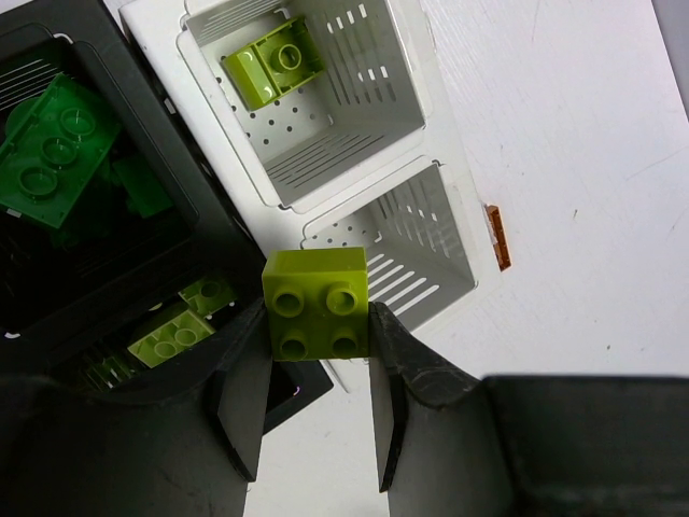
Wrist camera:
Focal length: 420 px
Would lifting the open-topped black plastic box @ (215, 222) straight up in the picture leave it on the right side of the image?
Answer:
no
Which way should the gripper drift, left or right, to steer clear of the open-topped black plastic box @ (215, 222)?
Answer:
right
